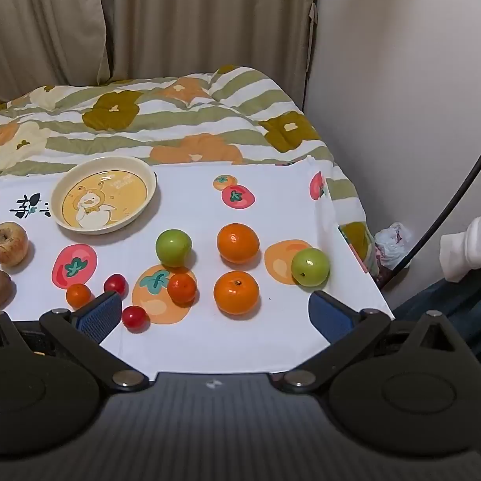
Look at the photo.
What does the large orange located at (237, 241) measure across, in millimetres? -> about 59 mm
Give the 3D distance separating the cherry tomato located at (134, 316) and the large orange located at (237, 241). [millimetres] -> about 167 mm
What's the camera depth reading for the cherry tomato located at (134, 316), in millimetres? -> about 341 mm
